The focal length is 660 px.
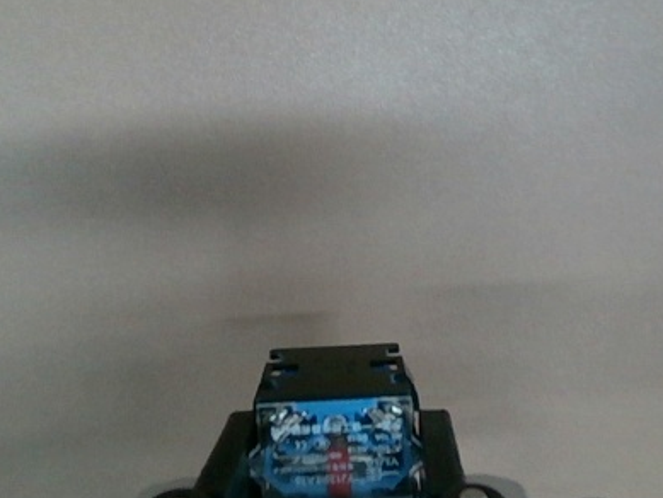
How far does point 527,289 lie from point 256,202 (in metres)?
0.092

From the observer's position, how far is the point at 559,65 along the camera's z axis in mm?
198

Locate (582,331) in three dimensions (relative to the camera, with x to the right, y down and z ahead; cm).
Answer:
(8.3, 2.8, 21.6)

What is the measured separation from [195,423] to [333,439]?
0.092 m

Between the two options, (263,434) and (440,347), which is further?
(440,347)

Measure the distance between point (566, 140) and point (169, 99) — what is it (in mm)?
124

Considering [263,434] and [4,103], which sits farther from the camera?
[4,103]

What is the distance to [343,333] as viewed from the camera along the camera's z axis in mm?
216

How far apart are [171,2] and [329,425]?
131mm

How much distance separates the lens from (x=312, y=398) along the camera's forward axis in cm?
14.5

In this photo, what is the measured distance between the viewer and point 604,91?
0.654 feet

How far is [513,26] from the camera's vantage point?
0.196 meters

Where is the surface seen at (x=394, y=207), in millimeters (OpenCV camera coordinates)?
(20, -13, 208)

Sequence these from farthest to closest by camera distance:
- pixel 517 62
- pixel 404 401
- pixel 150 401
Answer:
pixel 150 401 → pixel 517 62 → pixel 404 401

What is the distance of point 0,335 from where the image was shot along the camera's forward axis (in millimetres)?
218

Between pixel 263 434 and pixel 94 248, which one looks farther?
pixel 94 248

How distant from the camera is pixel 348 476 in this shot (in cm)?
14.6

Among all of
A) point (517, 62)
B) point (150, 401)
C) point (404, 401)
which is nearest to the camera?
point (404, 401)

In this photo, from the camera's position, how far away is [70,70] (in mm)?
200

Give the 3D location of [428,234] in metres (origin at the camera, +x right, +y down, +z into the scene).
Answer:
(0.031, -0.005, 0.209)

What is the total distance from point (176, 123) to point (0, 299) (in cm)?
7.9

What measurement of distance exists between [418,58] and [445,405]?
0.113m

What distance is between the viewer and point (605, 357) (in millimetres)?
218
